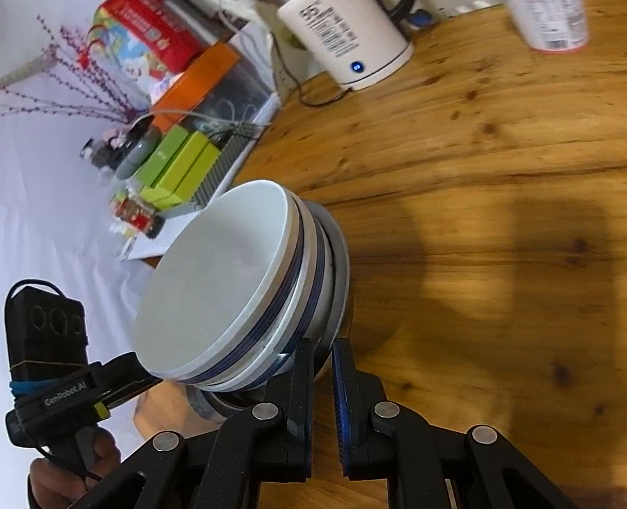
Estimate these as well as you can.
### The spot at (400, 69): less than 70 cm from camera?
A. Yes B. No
A

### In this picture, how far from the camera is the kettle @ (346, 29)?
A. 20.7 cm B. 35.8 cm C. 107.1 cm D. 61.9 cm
B

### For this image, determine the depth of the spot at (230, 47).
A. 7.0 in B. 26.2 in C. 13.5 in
B

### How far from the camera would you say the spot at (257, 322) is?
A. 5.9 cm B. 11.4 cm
B

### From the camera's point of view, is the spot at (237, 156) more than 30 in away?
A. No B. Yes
A

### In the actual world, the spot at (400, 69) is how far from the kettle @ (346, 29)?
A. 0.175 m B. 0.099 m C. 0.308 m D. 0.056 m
B

